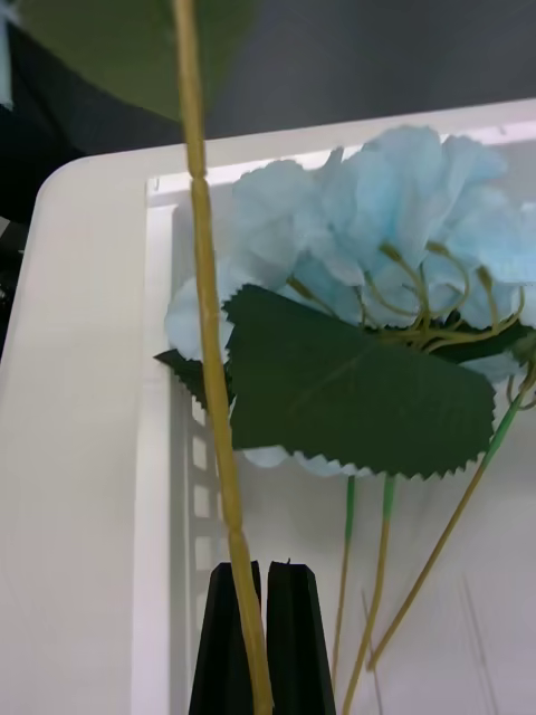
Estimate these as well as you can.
**Question:** What's the distance from my viewpoint to the point at (x=181, y=545)?
A) 4.5 inches
B) 12.9 inches
C) 7.7 inches
D) 21.8 inches
**Answer:** C

**Question:** Q: distance between the point at (x=181, y=545) and the point at (x=229, y=160)?
A) 14.3 inches
B) 21.0 inches
C) 45.2 inches
D) 30.8 inches
**Answer:** A

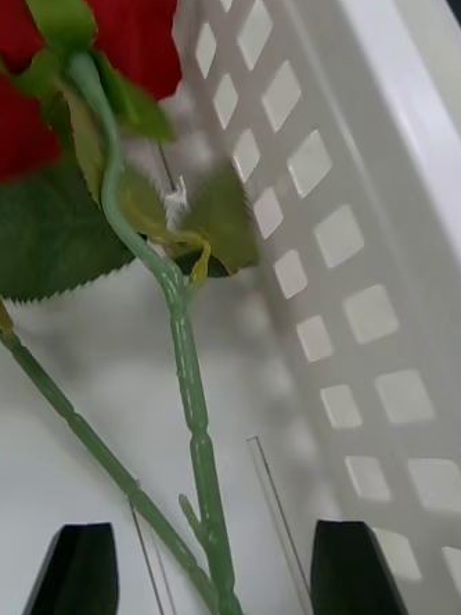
**Question:** What's the distance from my viewpoint to the point at (x=381, y=151)?
A) 3.0 inches
B) 5.5 inches
C) 1.6 inches
**Answer:** B

**Question:** Q: distance between the point at (x=381, y=151) and the point at (x=125, y=355)?
A) 20.6 inches
B) 4.6 inches
C) 9.8 inches
D) 2.2 inches
**Answer:** B

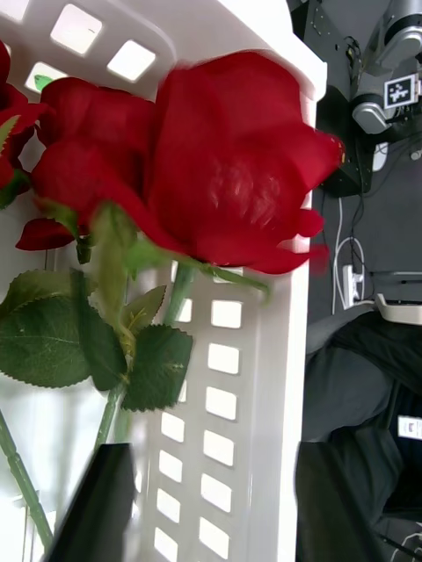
**Question:** What's the distance from my viewpoint to the point at (x=120, y=37)?
A) 11.6 inches
B) 5.5 inches
C) 2.6 inches
**Answer:** B

**Question:** Q: distance between the point at (x=225, y=444) and the point at (x=134, y=532)?
A) 4.3 inches
B) 7.2 inches
**Answer:** A

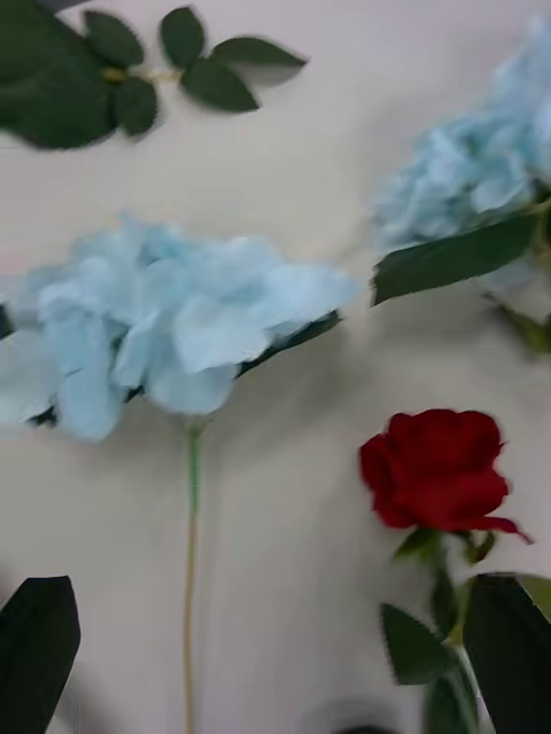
**Question:** What's the distance from my viewpoint to the point at (x=346, y=260)?
A) 37.1 inches
B) 64.2 inches
C) 21.5 inches
D) 12.4 inches
**Answer:** D

**Question:** Q: distance between the point at (x=369, y=356) and the point at (x=123, y=67)?
A) 6.3 inches
B) 10.1 inches
C) 3.9 inches
D) 2.5 inches
**Answer:** B

